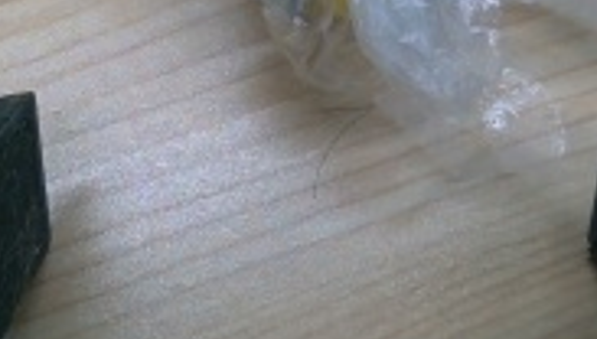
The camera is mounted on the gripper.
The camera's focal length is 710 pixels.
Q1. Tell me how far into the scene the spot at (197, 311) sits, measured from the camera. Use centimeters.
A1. ~10.0 cm

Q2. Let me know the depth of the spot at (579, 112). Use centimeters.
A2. ~11.6 cm

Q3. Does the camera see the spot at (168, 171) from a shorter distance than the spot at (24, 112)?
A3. no

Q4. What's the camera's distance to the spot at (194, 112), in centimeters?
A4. ~11.2 cm

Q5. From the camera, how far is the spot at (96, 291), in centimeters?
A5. ~10.0 cm

